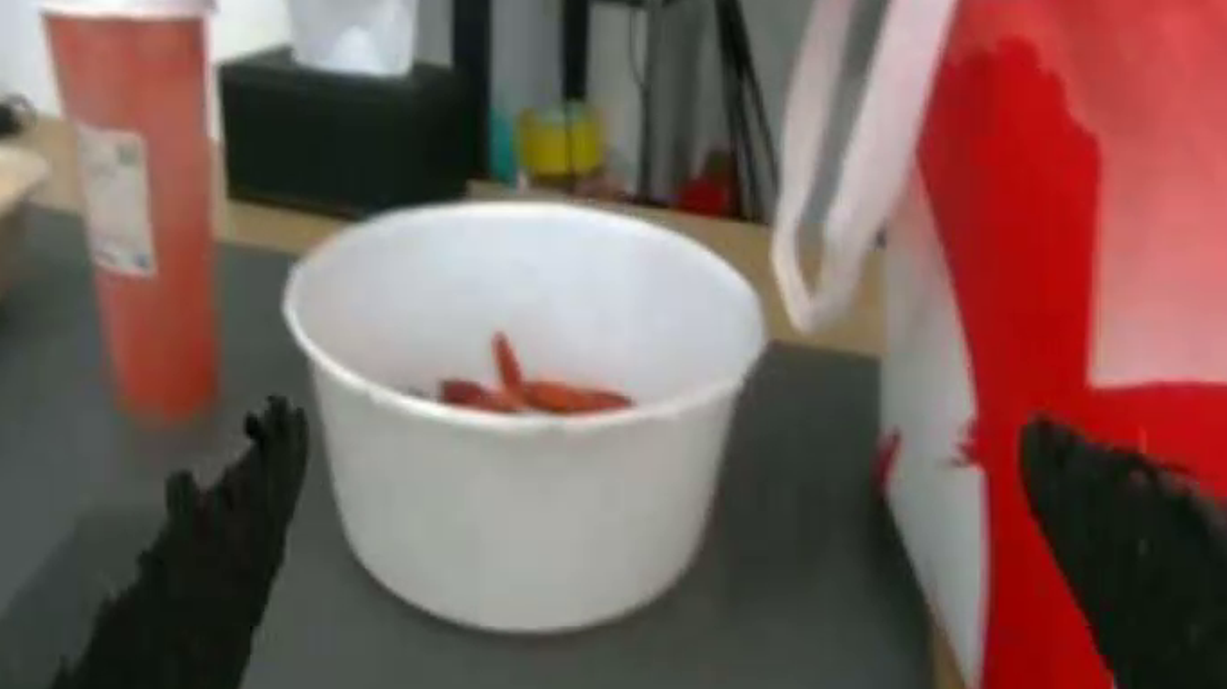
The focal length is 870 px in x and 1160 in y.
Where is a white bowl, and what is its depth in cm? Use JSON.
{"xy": [502, 522], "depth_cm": 35.6}
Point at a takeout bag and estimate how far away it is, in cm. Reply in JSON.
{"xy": [1150, 148], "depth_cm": 22.8}
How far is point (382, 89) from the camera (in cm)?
76.5
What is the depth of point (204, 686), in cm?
9.3
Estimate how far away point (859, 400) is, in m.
0.586
